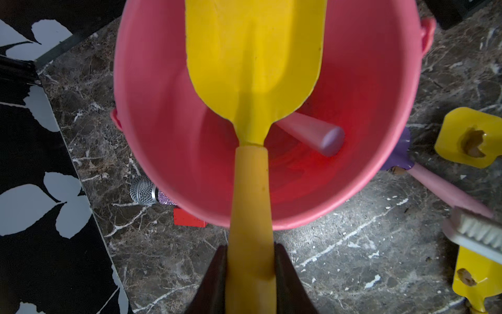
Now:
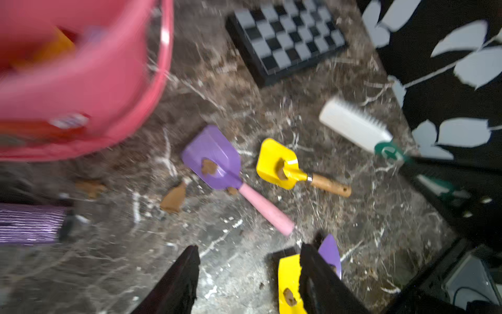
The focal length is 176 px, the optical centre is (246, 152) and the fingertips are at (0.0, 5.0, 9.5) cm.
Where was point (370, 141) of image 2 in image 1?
out of view
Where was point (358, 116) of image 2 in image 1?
out of view
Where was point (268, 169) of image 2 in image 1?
[451, 144]
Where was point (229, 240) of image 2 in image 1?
[391, 216]
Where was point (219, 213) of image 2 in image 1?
[381, 191]
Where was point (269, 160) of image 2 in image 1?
[454, 133]
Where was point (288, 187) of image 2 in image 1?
[482, 165]
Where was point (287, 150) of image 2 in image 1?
[487, 117]
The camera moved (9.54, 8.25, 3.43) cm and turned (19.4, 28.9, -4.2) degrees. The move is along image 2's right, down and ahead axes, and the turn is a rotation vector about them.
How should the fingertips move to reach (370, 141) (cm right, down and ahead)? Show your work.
In image 1: out of view, so can't triangulate
Estimated depth ≈ 23.2 cm
Right of the camera ≈ 16.4 cm
Down from the camera ≈ -1.3 cm
Offset = (right, down, depth) - fingertips = (16.4, -1.3, 23.2) - (0.0, 5.0, 9.5) = (16.4, -6.3, 13.7) cm
If I closed now, would that point be between the fingertips? no
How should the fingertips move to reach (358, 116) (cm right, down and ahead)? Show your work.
In image 1: out of view, so can't triangulate
Estimated depth ≈ 23.3 cm
Right of the camera ≈ 14.9 cm
Down from the camera ≈ -4.5 cm
Offset = (right, down, depth) - fingertips = (14.9, -4.5, 23.3) - (0.0, 5.0, 9.5) = (14.9, -9.5, 13.8) cm
If I closed now, would that point be between the fingertips? no
